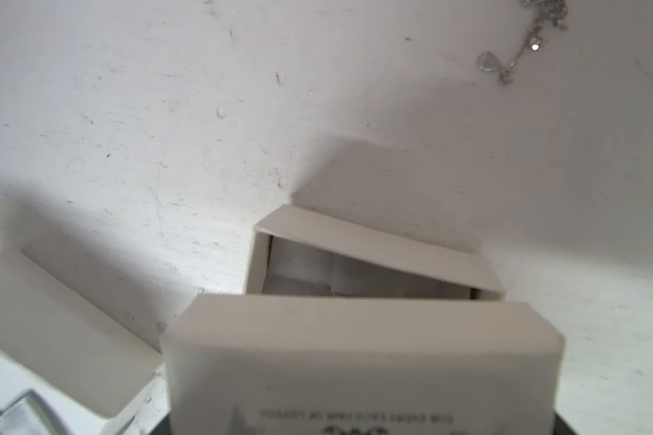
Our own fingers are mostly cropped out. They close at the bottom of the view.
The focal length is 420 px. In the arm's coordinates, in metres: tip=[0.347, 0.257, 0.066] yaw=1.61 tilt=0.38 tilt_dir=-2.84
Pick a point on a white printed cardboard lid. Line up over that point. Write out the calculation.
White printed cardboard lid: pixel (363, 392)
Where the gripper would land: (365, 416)
Offset right in the image ≈ 0.002 m
Offset up in the image ≈ 0.019 m
Image right, in the arm's axes = (cos(yaw), sin(yaw)) = (cos(1.61), sin(1.61)) = (-0.039, 0.999)
Image up, in the arm's axes = (-sin(yaw), cos(yaw)) = (-0.999, -0.039)
Move = offset right × image right + offset up × image up = 0.002 × (-0.039, 0.999) + 0.019 × (-0.999, -0.039) = (-0.019, 0.001) m
New position = tip + move = (0.347, 0.257) + (-0.019, 0.001) = (0.328, 0.258) m
Length of the move = √((-0.019)² + 0.001²) = 0.019 m
Lined up already (within 0.02 m)? 0.019 < 0.02, so yes
